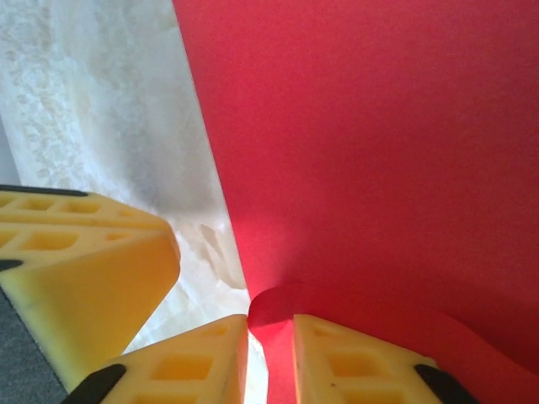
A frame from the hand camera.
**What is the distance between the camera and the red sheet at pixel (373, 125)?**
0.061 m.

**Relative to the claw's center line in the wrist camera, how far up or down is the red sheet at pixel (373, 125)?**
Up: 0.059 m.

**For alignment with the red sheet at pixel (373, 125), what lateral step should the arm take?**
Right: 0.019 m.

